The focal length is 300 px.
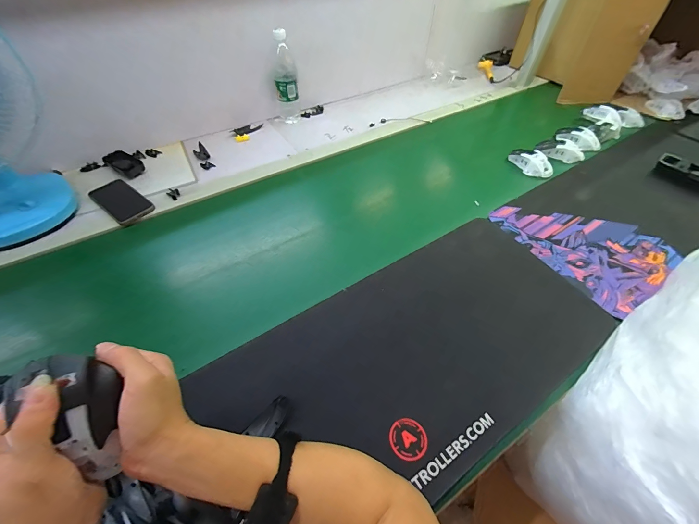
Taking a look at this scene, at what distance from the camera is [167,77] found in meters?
0.91

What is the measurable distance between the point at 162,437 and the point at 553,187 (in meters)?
0.84

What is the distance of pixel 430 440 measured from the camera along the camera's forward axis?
390 millimetres

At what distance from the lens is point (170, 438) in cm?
24.8

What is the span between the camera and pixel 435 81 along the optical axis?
3.625 feet

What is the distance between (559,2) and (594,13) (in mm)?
102

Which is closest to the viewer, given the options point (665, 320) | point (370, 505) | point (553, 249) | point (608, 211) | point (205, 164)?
point (370, 505)

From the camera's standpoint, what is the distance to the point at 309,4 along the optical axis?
917mm

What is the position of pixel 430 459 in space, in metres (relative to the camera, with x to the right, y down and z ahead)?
(0.101, 0.245, 0.375)

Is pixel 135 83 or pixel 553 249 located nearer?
pixel 553 249

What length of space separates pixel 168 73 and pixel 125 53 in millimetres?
156

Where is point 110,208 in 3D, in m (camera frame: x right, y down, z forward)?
(-0.512, -0.115, 0.650)

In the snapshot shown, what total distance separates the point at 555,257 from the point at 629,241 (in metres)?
0.17

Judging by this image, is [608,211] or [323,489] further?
[608,211]

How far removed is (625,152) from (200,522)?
1134mm

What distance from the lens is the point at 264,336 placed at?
0.47 m

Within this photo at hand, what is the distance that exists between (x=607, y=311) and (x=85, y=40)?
1128 millimetres

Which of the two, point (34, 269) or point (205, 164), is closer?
point (34, 269)

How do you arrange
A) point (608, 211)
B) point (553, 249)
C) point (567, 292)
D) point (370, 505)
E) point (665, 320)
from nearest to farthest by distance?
point (370, 505) < point (665, 320) < point (567, 292) < point (553, 249) < point (608, 211)

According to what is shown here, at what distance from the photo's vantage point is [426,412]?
40.9cm

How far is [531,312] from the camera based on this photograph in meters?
0.50

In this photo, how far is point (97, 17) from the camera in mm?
632

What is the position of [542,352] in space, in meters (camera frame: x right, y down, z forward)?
(0.288, 0.135, 0.451)
